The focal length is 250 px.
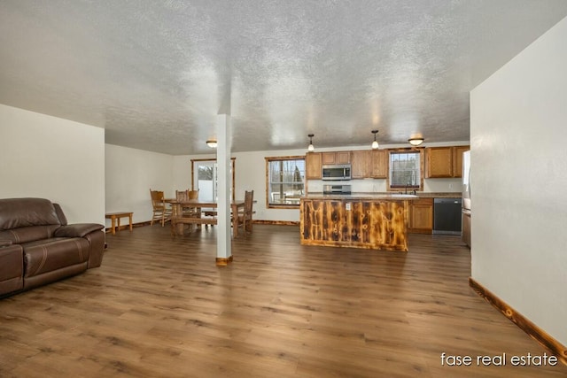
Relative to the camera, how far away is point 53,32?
69.9 inches

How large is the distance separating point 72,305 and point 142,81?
2.34 meters

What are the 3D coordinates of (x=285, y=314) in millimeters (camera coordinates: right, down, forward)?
(20, 1129, 2246)

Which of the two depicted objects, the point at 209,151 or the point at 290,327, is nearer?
the point at 290,327

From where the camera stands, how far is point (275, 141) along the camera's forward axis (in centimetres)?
615

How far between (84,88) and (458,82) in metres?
4.16

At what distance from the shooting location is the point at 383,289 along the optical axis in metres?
2.80

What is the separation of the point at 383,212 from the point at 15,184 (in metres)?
5.84

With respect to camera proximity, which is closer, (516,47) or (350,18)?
(350,18)

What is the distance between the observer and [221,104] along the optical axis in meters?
3.40

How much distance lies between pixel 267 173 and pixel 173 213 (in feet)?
10.1

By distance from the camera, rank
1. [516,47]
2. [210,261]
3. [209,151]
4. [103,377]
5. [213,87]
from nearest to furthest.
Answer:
[103,377] < [516,47] < [213,87] < [210,261] < [209,151]

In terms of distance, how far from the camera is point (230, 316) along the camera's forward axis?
7.26 feet

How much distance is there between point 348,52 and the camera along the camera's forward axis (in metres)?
2.06

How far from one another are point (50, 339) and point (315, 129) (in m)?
4.51

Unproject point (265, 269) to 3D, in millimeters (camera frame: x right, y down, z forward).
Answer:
(-251, 1114, 3461)

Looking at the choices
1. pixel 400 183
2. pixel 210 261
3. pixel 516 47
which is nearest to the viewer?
pixel 516 47

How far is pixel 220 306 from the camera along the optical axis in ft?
7.86

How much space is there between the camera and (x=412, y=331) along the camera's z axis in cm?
198

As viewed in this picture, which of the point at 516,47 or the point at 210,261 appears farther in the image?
the point at 210,261

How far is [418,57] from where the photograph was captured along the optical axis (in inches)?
84.5

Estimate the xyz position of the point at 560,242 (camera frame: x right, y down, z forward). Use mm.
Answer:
(1892, 363, 1711)

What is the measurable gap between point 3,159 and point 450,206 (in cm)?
815
